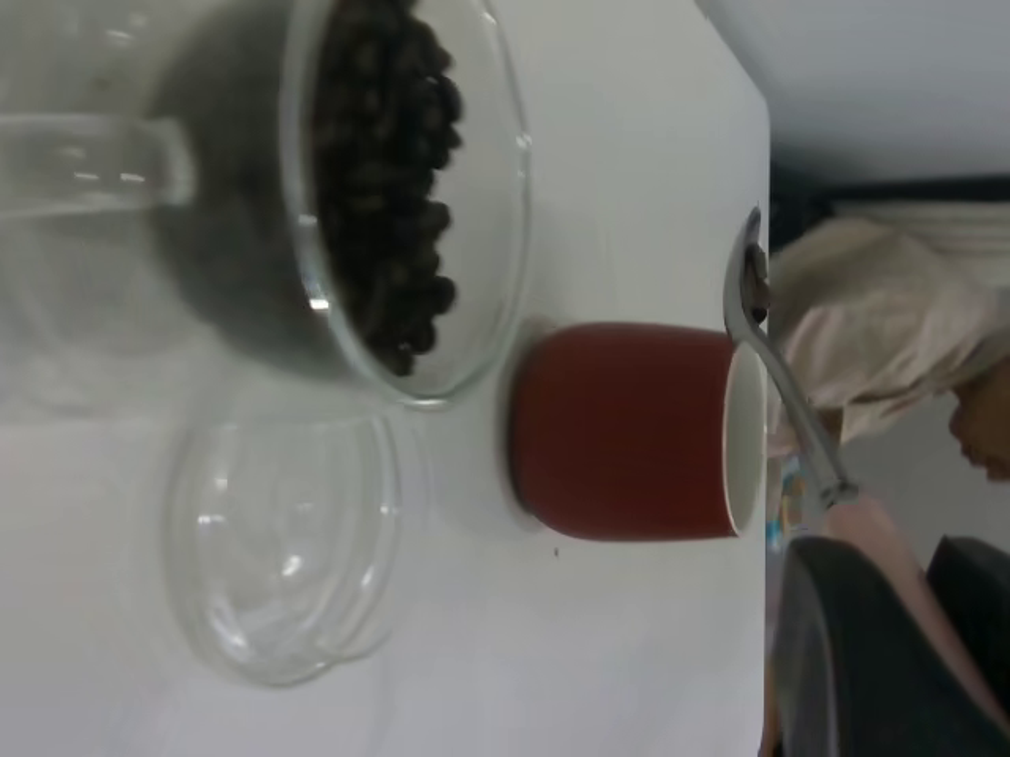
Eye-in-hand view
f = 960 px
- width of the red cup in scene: 11 centimetres
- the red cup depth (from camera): 35 centimetres
